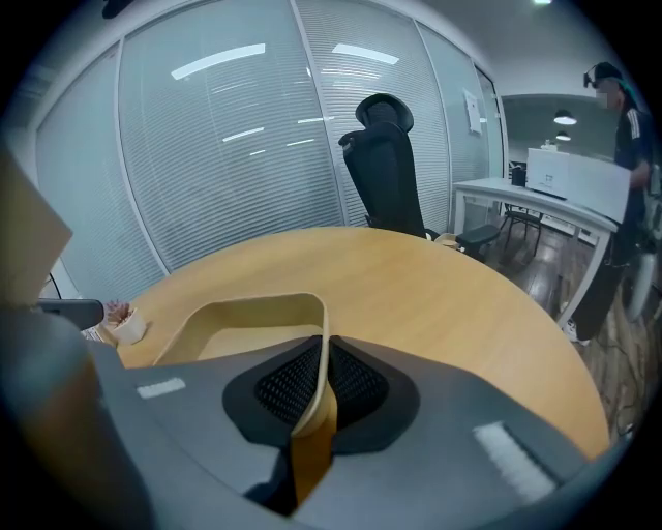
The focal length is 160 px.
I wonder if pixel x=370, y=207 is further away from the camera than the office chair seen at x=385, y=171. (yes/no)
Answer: Yes.
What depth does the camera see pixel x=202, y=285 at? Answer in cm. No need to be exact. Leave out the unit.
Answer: 31
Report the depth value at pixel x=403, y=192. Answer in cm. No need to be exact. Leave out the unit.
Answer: 40
